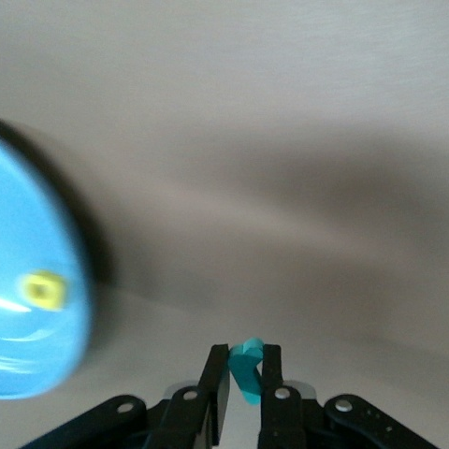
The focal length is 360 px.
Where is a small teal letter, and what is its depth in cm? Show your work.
Location: (247, 370)
Opposite edges: (243, 395), (246, 340)
Size in the image = sqrt((246 - 243)**2 + (395 - 340)**2) = 55 px
Real size ~ 2.3 cm
Depth = focal length * real size / size in the image = 360 * 2.3 / 55 = 15.1 cm
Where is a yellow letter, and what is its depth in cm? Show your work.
Location: (44, 289)
Opposite edges: (43, 270), (43, 308)
Size in the image = 308 - 270 = 38 px
Real size ~ 2.5 cm
Depth = focal length * real size / size in the image = 360 * 2.5 / 38 = 23.7 cm
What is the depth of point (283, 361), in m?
0.22
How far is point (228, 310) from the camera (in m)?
0.21
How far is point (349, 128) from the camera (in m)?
0.16
